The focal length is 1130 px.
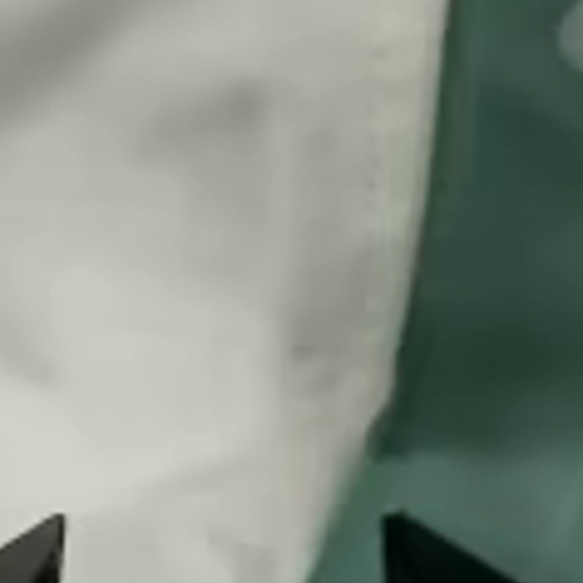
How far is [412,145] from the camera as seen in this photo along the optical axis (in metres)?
0.139

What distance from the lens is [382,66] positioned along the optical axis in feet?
0.441

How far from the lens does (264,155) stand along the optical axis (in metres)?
0.148

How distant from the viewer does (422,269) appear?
0.488ft

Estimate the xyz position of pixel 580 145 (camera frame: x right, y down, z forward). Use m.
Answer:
(0.032, -0.016, 0.130)

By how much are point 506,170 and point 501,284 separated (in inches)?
0.64

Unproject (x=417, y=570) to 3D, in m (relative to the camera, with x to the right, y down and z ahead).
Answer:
(0.019, 0.043, 0.173)

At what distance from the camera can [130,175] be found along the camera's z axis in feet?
0.524

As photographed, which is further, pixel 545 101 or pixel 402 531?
pixel 402 531

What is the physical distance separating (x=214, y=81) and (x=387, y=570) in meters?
0.084

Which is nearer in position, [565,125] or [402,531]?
[565,125]

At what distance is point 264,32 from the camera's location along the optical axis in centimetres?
13.8

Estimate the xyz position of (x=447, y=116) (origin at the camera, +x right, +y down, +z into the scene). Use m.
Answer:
(0.018, -0.020, 0.135)

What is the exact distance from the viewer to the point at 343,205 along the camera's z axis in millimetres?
148

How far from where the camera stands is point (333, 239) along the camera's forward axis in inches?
5.97

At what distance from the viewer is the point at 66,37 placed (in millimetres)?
148

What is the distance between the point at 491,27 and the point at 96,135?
0.059m

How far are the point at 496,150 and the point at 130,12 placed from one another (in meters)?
0.049

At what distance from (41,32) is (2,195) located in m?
0.032
